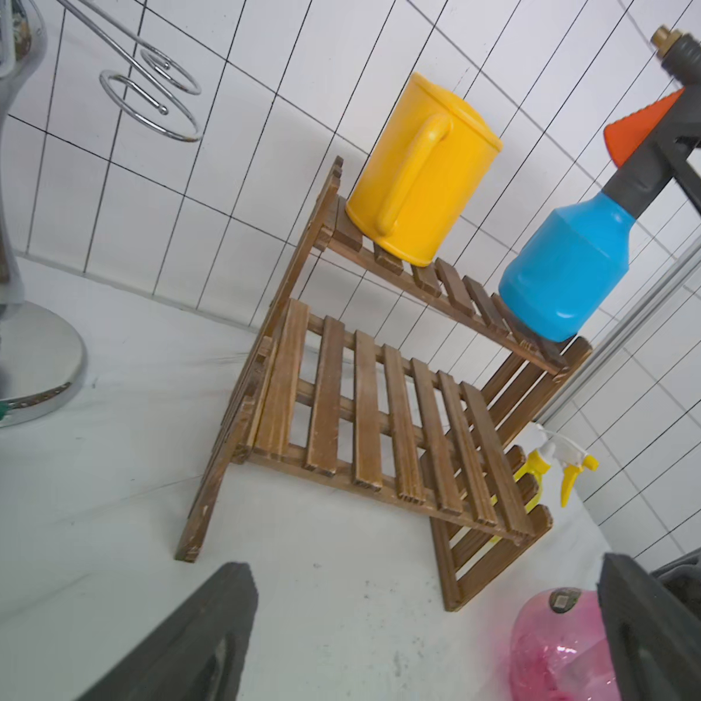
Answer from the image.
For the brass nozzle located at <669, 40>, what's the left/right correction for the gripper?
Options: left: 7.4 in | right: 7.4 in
right: 7.4 in
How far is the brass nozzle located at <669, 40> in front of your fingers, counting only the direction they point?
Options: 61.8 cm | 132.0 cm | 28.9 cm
28.9 cm
